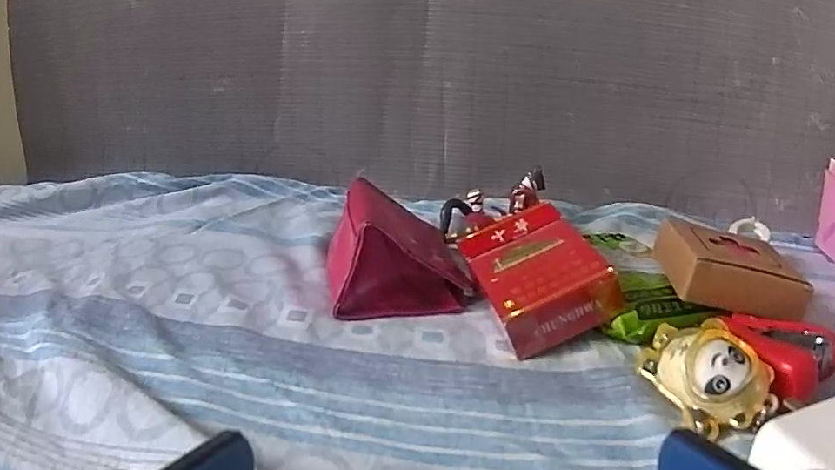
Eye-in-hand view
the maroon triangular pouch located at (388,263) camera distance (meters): 0.309
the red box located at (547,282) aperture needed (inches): 2.2
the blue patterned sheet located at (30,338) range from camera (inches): 10.0
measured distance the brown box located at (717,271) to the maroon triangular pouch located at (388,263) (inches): 6.1
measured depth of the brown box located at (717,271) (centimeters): 27.7
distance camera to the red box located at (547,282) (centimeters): 28.5
